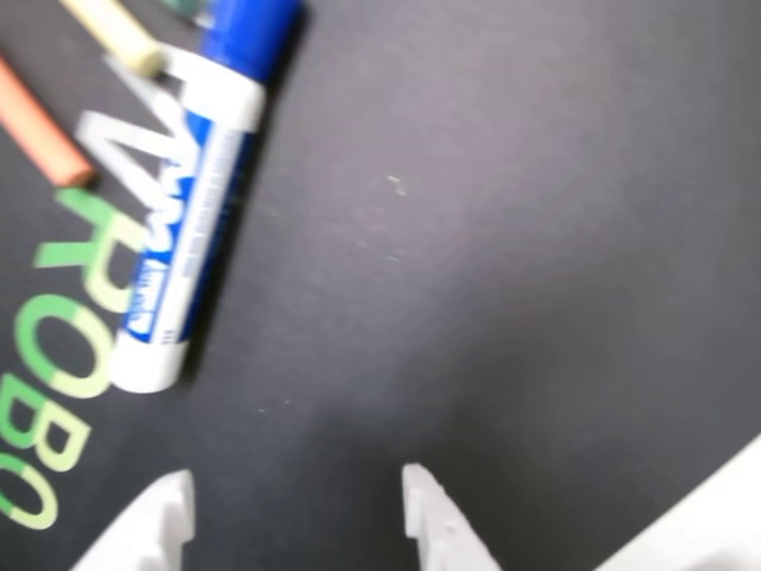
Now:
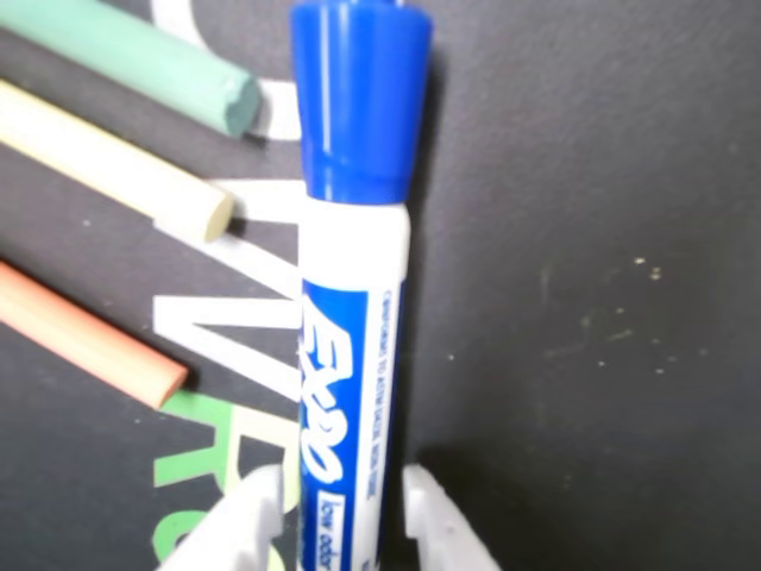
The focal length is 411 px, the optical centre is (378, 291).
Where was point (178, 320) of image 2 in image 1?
[97, 132]
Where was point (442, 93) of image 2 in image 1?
[304, 36]
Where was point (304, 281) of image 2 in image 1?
[182, 107]
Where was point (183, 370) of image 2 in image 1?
[89, 168]
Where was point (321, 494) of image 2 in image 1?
[147, 260]
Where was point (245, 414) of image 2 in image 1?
[121, 221]
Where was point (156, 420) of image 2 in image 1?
[55, 208]
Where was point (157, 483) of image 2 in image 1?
[36, 264]
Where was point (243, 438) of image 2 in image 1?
[117, 243]
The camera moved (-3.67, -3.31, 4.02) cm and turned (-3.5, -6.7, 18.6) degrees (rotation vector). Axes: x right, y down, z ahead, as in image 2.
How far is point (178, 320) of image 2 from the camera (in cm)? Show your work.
Same point in image 1: (97, 132)
Lens distortion: small
Corrected for the turn = (97, 132) rotated by (3.5, 6.7, -18.6) degrees = (121, 202)
Shift in y = 202 - 320 = -118 px
Pixels from centre = 202 - 291 = -89 px
Depth = (focal length * move down - pixels from centre * move ahead) / shift = (411 * (-3.31) - (-89) * 4.02) / (-118) = (-1360.41 - (-357.78)) / (-118) = -1002.63 / (-118) = 8.5 cm
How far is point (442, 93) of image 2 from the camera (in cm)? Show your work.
Same point in image 1: (304, 36)
Lens distortion: small
Corrected for the turn = (304, 36) rotated by (3.5, 6.7, -18.6) degrees = (268, 38)
Shift in x = 268 - 442 = -174 px
Pixels from centre = 268 - 378 = -110 px
Depth = (focal length * move right - pixels from centre * move ahead) / shift = (411 * (-3.67) - (-110) * 4.02) / (-174) = (-1508.37 - (-442.2)) / (-174) = -1066.17 / (-174) = 6.1 cm
